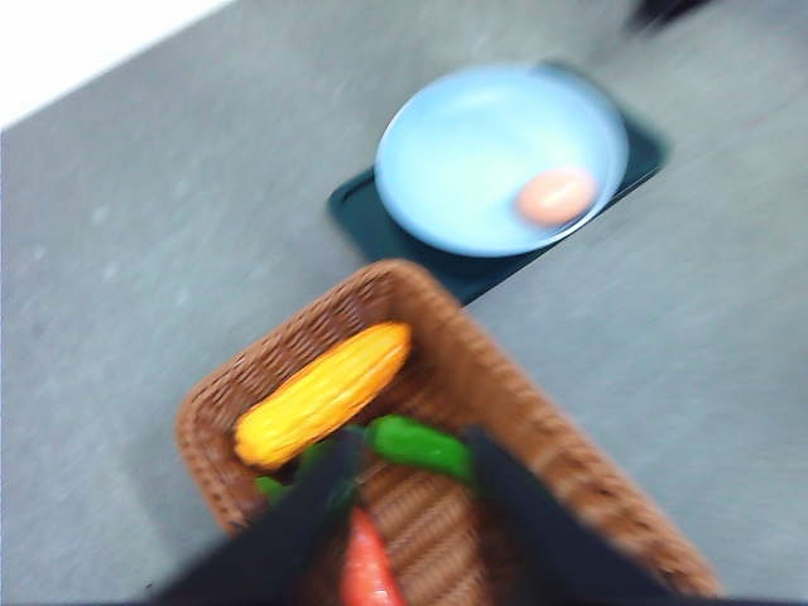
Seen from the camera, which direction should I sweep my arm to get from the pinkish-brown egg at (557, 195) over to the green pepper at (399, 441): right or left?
left
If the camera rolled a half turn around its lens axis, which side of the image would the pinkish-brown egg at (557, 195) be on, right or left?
left
